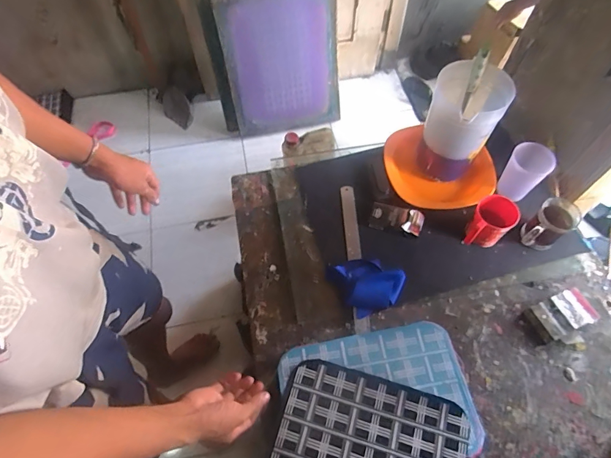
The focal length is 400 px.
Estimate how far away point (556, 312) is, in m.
0.69
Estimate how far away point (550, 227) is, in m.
0.71
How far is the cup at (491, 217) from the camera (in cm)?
73.9
